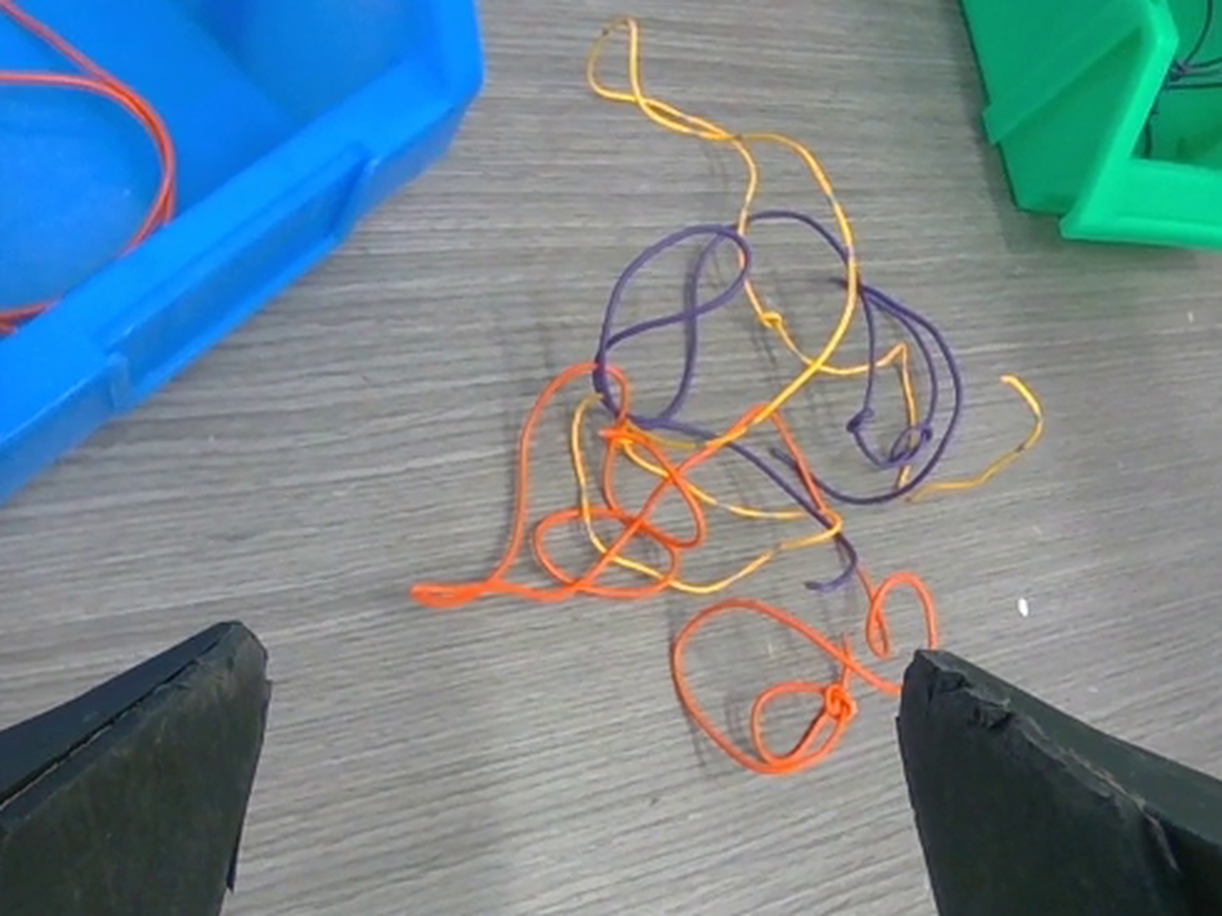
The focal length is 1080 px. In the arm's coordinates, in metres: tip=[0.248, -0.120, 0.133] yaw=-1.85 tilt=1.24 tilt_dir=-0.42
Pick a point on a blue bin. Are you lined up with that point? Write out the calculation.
Blue bin: at (170, 262)
Going straight down, the gripper lands at: (379, 771)
Error right in the image: about -0.062 m
Error up in the image: about 0.088 m
Image right, in the arm's axes = (cos(yaw), sin(yaw)) = (cos(-1.85), sin(-1.85)) = (-0.276, -0.961)
Image up, in the arm's axes = (-sin(yaw), cos(yaw)) = (0.961, -0.276)
Move = error right * image right + error up * image up = -0.062 * (-0.276, -0.961) + 0.088 * (0.961, -0.276) = (0.102, 0.035) m
New position = tip + move = (0.248, -0.120) + (0.102, 0.035) = (0.350, -0.085) m
Length of the move = sqrt(0.102^2 + 0.035^2) = 0.108 m
Lined up (within 0.02 m)? 0.108 >= 0.02, so no
